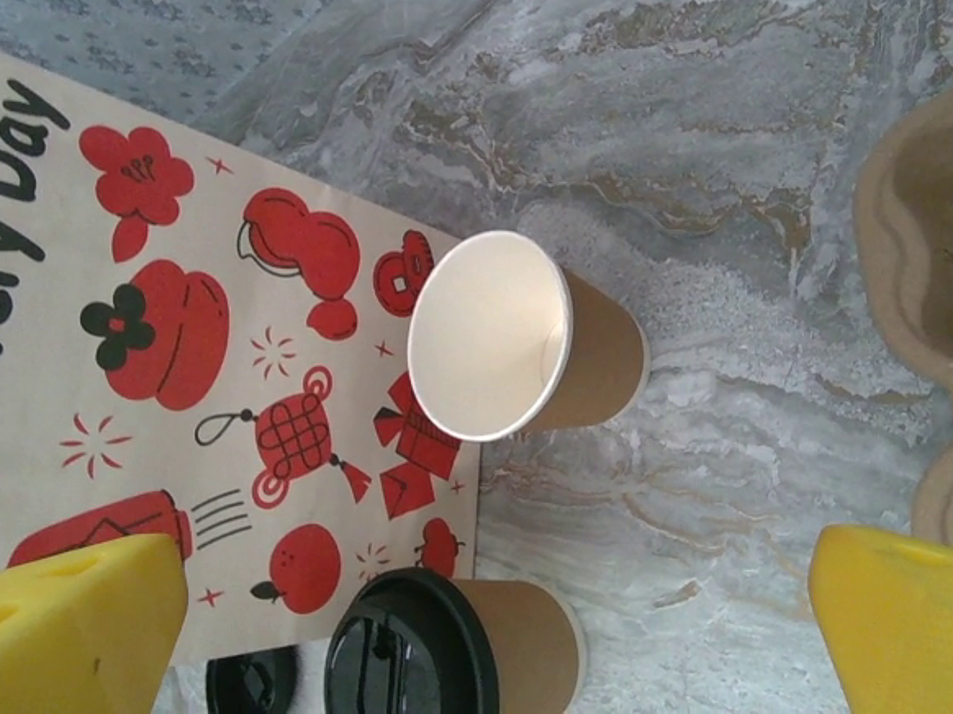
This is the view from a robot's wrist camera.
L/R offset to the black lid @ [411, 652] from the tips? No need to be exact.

Left 31mm.

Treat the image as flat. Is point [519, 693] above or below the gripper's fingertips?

Below.

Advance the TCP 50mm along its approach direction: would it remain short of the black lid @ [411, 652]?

Yes.

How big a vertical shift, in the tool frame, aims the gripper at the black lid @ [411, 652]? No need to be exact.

Down 142mm.

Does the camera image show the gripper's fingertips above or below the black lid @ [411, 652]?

Above.

